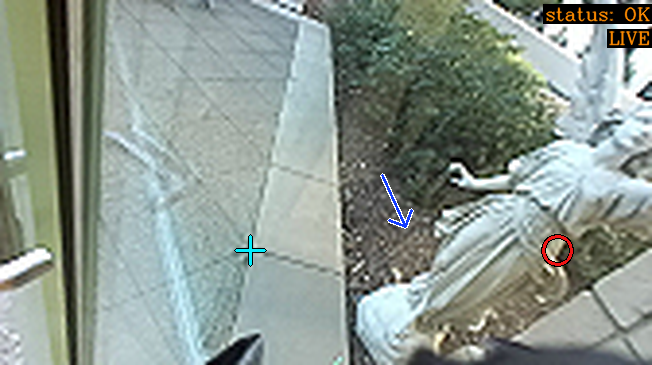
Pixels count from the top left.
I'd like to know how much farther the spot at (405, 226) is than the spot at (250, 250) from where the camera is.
57 centimeters

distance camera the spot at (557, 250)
95 centimeters

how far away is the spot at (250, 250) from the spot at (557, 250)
110 centimeters

